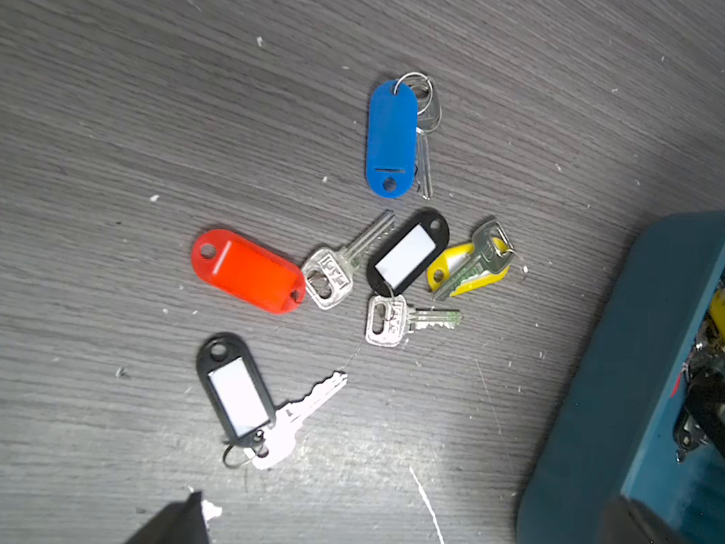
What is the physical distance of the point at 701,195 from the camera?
0.289m

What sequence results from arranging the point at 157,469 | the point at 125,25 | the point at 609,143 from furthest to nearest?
1. the point at 609,143
2. the point at 157,469
3. the point at 125,25

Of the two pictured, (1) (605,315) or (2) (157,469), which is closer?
(2) (157,469)

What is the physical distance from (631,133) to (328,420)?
0.752 feet

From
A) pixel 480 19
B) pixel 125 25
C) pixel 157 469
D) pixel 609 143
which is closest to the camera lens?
pixel 125 25

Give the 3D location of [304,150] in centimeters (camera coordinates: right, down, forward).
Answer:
(-2.5, -5.0, 20.5)

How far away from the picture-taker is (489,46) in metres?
0.228

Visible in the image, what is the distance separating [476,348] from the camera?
24.5 cm

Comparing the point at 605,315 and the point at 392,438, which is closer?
the point at 392,438

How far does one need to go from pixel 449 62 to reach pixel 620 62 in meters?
0.112

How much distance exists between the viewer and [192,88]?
0.188m

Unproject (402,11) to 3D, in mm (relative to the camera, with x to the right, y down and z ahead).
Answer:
(19, -112, 212)

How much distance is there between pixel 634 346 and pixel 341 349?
0.151 m

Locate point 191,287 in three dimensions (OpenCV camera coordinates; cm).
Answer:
(-7.0, 0.6, 19.7)

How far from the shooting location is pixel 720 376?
0.290m

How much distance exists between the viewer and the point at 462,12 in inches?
8.70

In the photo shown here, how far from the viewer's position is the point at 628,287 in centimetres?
25.3

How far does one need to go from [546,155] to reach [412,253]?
0.307 feet

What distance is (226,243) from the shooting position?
196 mm

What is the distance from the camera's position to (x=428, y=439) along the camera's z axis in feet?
0.793

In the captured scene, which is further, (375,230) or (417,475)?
(417,475)

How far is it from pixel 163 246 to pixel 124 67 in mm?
64

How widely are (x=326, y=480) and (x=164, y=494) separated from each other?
71 millimetres
